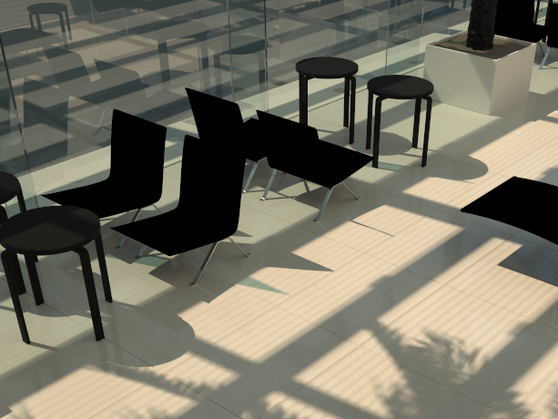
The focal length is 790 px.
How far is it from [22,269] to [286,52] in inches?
166

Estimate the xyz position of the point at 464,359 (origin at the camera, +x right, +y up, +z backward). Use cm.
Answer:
(131, -104, -547)

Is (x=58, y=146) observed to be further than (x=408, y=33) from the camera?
No

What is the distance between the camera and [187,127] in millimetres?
8700

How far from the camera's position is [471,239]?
710cm

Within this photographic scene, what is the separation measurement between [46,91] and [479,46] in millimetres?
5410

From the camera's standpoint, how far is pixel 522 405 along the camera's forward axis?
196 inches

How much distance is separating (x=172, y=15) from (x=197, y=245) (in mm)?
2770

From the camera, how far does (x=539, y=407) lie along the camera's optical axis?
4967 millimetres

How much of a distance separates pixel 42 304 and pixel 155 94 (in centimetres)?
281

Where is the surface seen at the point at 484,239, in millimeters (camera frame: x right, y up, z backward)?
(1837, -255, -7098)

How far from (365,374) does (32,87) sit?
390 centimetres

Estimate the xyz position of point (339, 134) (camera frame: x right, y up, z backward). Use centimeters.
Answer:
(71, 83, -944)

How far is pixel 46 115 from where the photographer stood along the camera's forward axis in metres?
7.42

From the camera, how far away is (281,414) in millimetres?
4965

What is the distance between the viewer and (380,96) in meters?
8.27

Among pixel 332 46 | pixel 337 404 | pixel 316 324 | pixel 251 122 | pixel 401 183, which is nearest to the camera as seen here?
pixel 337 404

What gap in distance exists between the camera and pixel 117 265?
22.2 feet

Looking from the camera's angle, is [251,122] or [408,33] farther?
[408,33]

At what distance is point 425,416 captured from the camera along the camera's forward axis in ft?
16.1

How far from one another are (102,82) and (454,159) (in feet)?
12.1

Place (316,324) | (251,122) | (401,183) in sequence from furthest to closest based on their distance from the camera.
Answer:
(251,122)
(401,183)
(316,324)

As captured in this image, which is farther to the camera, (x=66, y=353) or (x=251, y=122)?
(x=251, y=122)
